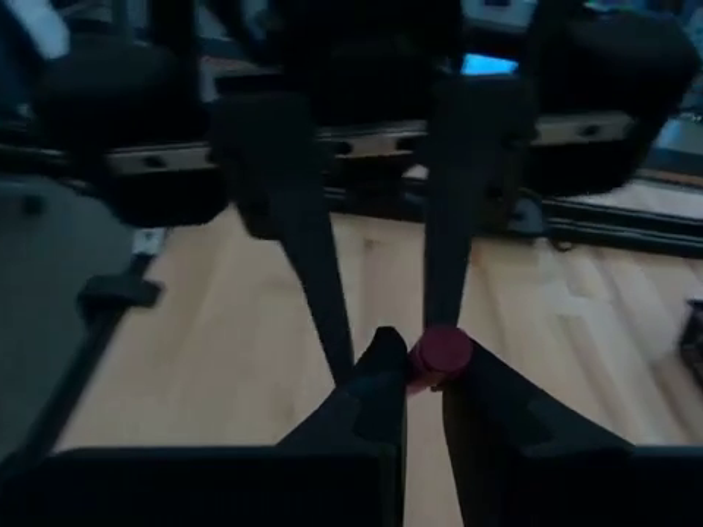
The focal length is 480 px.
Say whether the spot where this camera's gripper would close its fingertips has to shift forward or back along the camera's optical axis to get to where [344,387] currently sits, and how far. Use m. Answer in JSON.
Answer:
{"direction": "back", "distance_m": 0.034}

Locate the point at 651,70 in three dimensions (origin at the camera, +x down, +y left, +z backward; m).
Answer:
(-0.057, -0.088, -0.135)

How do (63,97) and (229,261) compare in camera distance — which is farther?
(229,261)

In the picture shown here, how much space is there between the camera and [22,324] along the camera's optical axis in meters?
1.36

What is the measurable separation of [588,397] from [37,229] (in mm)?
1783

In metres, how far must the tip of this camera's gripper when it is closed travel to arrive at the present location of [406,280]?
0.36

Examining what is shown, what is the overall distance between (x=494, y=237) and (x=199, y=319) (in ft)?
1.07

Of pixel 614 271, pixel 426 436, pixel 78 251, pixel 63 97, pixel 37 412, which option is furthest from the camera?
pixel 78 251

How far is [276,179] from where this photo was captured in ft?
0.44

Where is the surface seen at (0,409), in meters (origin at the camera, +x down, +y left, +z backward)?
(0.343, 0.823, -1.166)

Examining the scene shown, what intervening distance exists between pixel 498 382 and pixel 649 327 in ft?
1.55

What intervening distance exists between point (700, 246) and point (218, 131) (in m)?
0.63

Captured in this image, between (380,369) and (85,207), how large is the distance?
6.377 feet

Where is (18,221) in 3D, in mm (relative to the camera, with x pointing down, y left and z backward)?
(-139, 1111, -1660)

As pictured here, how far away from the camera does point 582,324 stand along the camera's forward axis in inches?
17.74

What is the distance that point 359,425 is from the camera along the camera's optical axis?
64 mm

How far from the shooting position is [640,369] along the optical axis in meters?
0.42

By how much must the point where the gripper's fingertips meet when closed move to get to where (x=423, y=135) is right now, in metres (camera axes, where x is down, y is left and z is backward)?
(-0.057, -0.004, -0.032)

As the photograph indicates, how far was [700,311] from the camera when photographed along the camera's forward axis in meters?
0.45

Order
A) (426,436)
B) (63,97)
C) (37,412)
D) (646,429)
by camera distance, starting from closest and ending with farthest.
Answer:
(63,97), (426,436), (646,429), (37,412)

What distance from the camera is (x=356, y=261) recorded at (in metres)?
0.48

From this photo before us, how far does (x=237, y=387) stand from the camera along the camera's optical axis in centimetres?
35.6

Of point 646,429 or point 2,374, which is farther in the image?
point 2,374

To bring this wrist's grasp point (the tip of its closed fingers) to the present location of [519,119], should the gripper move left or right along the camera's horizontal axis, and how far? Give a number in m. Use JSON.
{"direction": "right", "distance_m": 0.031}

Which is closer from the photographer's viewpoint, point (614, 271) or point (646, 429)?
point (646, 429)

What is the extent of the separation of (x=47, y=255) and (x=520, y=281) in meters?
1.56

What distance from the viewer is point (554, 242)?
21.51 inches
